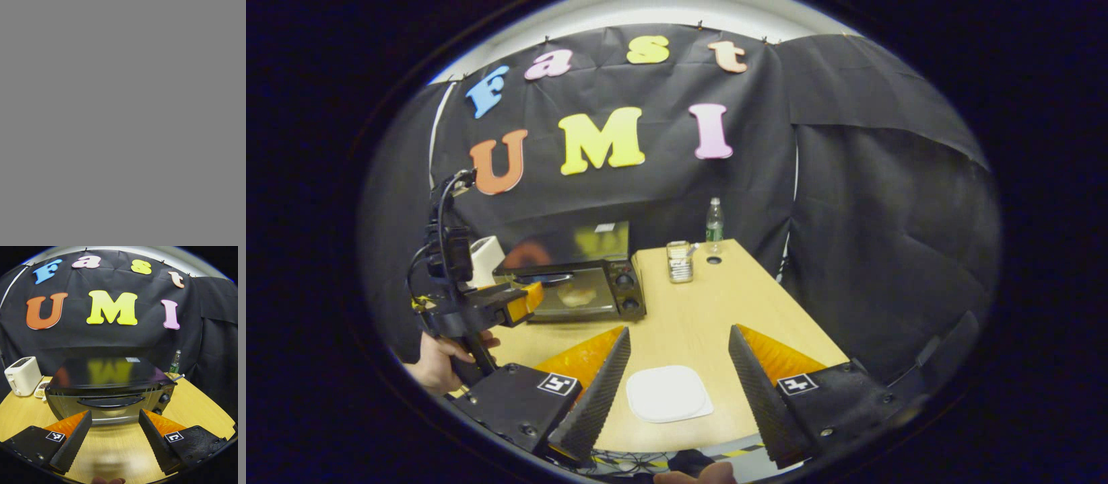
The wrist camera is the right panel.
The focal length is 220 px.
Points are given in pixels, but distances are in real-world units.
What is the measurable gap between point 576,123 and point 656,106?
33.9 centimetres

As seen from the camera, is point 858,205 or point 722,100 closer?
point 858,205

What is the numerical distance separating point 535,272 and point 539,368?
1.195 feet

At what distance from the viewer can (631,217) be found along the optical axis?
2.886 feet

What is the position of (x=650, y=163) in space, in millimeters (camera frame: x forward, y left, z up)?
(808, 113, 382)

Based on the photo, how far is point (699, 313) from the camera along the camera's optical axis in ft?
1.62

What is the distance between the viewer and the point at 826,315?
32.40 inches

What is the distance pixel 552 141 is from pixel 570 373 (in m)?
0.94

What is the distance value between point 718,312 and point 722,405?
266 mm

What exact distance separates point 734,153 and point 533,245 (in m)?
0.87

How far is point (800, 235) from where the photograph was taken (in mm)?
1007

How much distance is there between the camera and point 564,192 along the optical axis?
76.9 centimetres

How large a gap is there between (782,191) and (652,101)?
78.0cm

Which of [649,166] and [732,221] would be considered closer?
[649,166]

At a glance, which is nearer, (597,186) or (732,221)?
(597,186)

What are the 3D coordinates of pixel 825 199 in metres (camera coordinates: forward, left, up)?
(0.787, -0.663, 0.242)

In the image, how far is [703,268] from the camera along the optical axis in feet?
2.23

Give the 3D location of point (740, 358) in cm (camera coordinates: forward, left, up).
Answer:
(10.9, -3.7, -7.5)

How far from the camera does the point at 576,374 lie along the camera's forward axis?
0.08m

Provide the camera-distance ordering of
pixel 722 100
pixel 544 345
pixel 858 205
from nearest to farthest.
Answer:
pixel 544 345 → pixel 858 205 → pixel 722 100

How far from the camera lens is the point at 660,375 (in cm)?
32.4

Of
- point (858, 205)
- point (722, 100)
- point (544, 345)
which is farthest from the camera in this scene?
point (722, 100)

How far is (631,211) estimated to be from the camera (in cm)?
86.9
